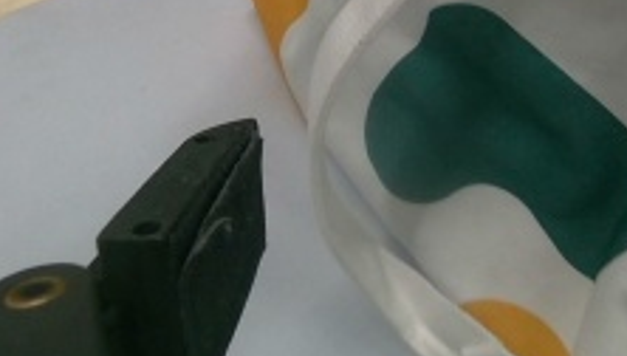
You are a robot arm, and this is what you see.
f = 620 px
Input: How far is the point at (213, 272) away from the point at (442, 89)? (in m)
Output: 0.147 meters
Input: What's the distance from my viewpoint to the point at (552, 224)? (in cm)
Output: 19.8 centimeters
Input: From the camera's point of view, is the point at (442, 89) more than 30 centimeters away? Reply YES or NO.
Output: NO
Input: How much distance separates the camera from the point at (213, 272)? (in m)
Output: 0.081 meters
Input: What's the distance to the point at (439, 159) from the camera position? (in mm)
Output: 223 millimeters
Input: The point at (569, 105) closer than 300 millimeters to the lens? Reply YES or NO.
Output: YES
